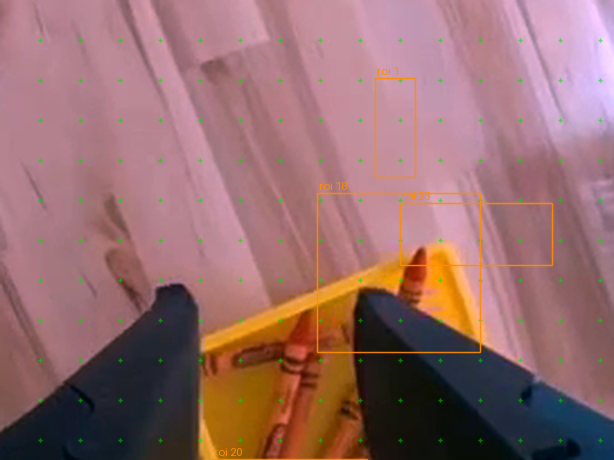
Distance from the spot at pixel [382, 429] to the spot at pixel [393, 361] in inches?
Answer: 0.4 inches
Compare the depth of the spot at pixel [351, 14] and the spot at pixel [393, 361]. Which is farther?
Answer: The spot at pixel [351, 14]
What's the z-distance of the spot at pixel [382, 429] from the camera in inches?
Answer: 3.8 inches
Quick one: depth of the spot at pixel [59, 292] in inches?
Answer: 10.8 inches
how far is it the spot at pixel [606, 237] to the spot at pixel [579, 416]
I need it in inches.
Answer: 13.1 inches
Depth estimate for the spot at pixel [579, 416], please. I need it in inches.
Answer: 2.8 inches
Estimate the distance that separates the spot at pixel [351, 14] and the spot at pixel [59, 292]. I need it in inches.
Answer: 6.9 inches
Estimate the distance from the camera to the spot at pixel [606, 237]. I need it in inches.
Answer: 15.1 inches
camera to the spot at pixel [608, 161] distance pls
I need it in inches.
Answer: 15.2 inches
